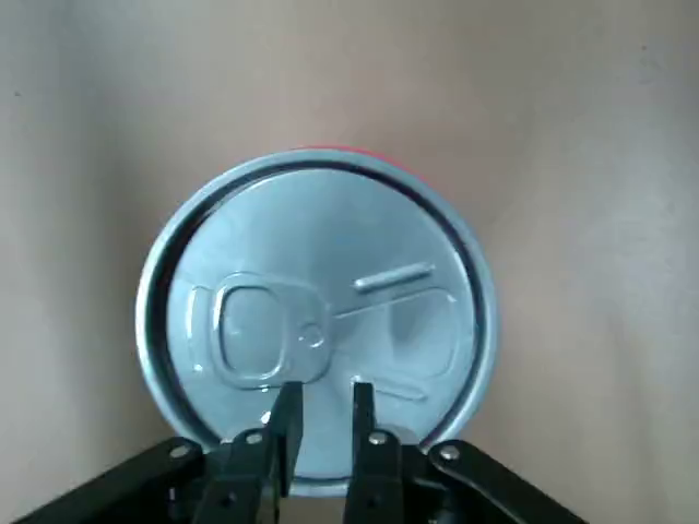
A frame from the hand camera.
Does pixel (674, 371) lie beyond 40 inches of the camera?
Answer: no
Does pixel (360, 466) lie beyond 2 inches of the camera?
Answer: yes
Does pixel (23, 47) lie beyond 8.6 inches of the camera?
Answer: yes
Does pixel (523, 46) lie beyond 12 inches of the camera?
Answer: yes
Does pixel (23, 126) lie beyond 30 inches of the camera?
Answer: no
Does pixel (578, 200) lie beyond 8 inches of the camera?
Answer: yes
